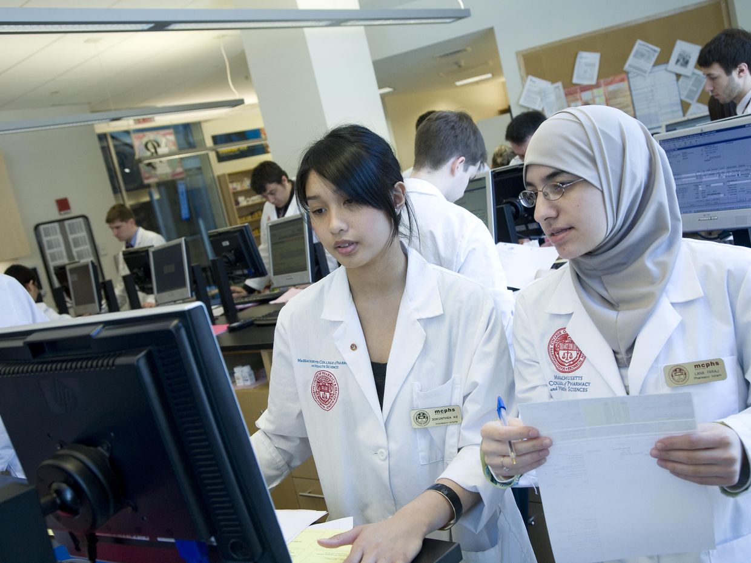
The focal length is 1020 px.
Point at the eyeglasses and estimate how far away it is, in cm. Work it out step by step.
Position in the image: (546, 191)
Edge pixels: (519, 201), (584, 178)
Span in pixels = √((584 − 519)² + (201 − 178)²) = 69 px
Physical span ≈ 11.3 cm
Depth = focal length × physical span / span in pixels = 1020 × 11.3 / 69 = 167.0 cm
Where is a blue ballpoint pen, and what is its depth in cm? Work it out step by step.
Position in the image: (506, 423)
Edge pixels: (498, 397), (515, 465)
Span in pixels = √((515 − 498)² + (465 − 397)²) = 70 px
Physical span ≈ 10.5 cm
Depth = focal length × physical span / span in pixels = 1020 × 10.5 / 70 = 153.0 cm
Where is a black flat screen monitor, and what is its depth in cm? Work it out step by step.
Position in the image: (510, 200)
Edge pixels: (503, 166), (522, 237)
Span in pixels = √((522 − 503)² + (237 − 166)²) = 73 px
Physical span ≈ 26.5 cm
Depth = focal length × physical span / span in pixels = 1020 × 26.5 / 73 = 370.3 cm
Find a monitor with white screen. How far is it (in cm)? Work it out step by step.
Position in the image: (290, 252)
Edge pixels: (287, 217), (292, 284)
Span in pixels = √((292 − 287)² + (284 − 217)²) = 67 px
Physical span ≈ 26.1 cm
Depth = focal length × physical span / span in pixels = 1020 × 26.1 / 67 = 397.3 cm
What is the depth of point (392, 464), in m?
1.791
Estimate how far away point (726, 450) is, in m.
1.447
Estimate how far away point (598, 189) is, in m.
1.665
